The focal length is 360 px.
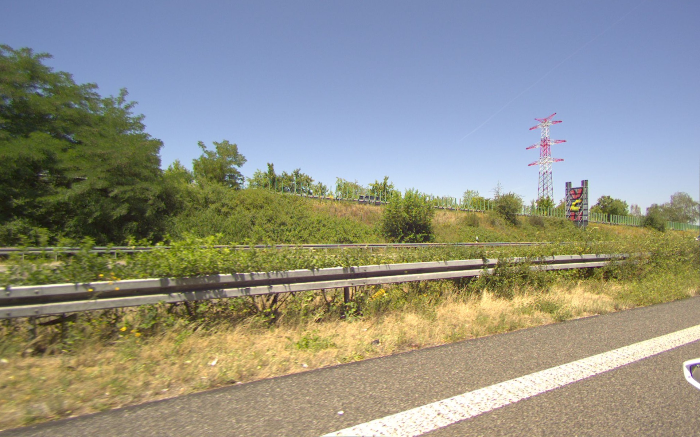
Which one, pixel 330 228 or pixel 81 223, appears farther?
pixel 330 228

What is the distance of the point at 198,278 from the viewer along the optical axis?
4.49 meters

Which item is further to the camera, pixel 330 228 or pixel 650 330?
pixel 330 228

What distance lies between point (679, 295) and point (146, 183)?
2486 centimetres

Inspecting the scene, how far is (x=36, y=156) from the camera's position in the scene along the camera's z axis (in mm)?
19305

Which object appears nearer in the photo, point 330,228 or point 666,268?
point 666,268

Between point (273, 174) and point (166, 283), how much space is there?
41079 mm

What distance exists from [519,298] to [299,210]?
87.4ft

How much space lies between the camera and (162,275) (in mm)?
4515

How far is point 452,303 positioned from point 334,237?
2435 centimetres

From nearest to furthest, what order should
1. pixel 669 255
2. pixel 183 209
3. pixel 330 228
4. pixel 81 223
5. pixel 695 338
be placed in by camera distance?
pixel 695 338
pixel 669 255
pixel 81 223
pixel 183 209
pixel 330 228

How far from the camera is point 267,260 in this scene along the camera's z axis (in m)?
4.96

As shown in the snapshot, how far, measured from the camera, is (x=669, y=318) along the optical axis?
5.80 meters

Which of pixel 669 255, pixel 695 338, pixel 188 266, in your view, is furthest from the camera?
pixel 669 255

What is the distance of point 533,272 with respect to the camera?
25.4ft

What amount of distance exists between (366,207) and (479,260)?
3016 centimetres

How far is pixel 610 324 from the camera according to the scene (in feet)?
17.6

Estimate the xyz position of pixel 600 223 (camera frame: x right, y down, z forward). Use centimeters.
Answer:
(3786, 33, 5482)

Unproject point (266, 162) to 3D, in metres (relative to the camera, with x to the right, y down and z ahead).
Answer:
(-10.60, -6.97, 44.23)

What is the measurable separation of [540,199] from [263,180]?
49.2m

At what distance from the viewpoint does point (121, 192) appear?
2146 centimetres

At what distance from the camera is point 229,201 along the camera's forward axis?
2866cm

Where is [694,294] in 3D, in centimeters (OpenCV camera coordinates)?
(756, 156, 795)
